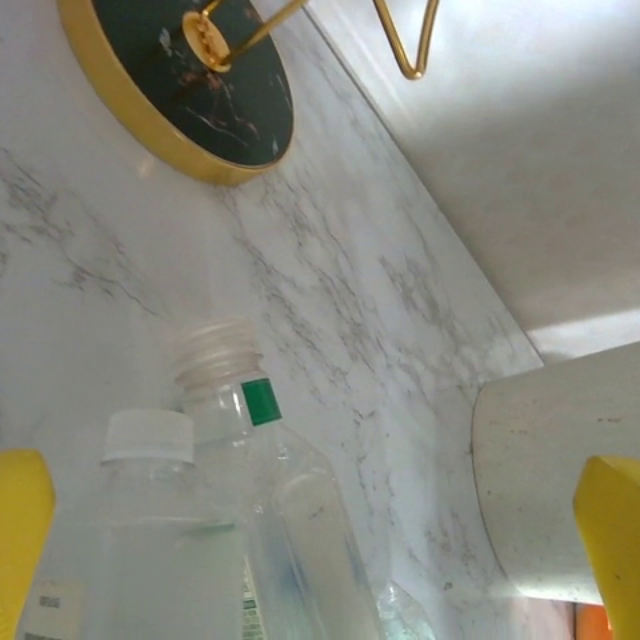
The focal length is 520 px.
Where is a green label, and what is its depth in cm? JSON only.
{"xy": [260, 399], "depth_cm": 21.9}
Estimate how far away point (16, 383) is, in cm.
18.4
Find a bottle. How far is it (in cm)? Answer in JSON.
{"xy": [142, 563], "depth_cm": 18.5}
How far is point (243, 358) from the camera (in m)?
0.225
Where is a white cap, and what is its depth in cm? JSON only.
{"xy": [139, 432], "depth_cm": 17.7}
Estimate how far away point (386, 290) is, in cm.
43.5
